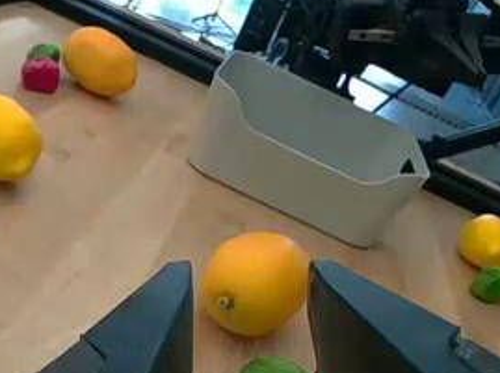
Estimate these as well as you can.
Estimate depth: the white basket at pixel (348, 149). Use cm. 60.1 cm
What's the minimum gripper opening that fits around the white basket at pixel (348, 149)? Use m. 0.175 m
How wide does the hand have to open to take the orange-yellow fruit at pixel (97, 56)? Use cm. 7.1 cm
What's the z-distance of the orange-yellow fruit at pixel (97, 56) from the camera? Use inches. 21.2 in
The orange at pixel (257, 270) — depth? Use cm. 32.5 cm
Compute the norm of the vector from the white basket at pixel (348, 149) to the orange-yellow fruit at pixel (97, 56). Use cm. 26.1 cm
